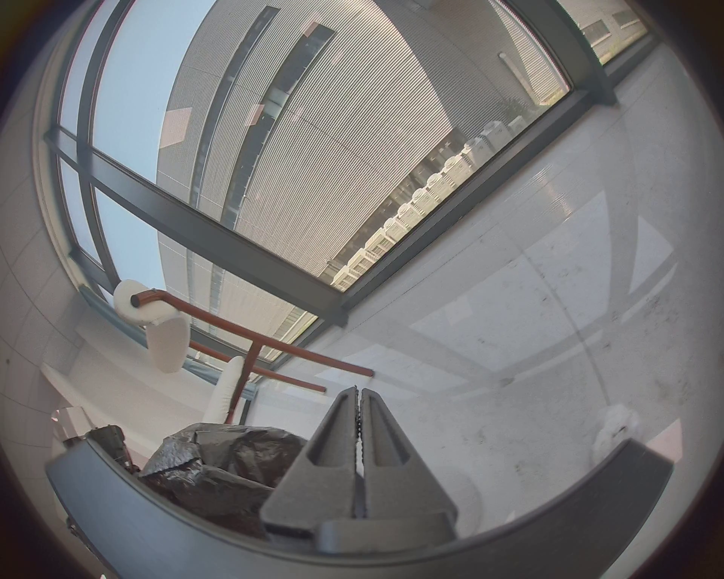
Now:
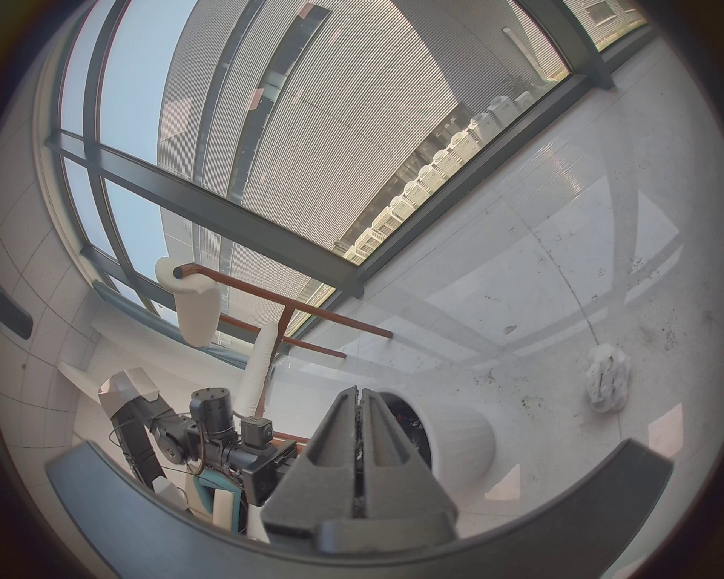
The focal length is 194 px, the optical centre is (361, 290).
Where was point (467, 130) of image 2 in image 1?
[461, 154]
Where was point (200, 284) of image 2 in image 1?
[158, 314]
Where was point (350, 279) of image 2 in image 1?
[334, 306]
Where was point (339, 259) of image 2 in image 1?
[324, 286]
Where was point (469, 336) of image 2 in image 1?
[458, 389]
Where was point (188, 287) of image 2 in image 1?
[144, 318]
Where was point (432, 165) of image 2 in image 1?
[426, 188]
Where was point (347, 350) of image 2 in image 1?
[327, 384]
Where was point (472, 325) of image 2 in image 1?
[462, 376]
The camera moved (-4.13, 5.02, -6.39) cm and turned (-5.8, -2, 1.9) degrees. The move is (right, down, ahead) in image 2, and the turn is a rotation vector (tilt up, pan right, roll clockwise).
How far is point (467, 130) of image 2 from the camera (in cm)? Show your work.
Match in image 1: (461, 154)
Lens distortion: too large to triangulate
Estimated depth ≈ 43.8 cm
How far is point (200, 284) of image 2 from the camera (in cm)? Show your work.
Match in image 1: (158, 314)
Lens distortion: too large to triangulate
Estimated depth ≈ 37.3 cm
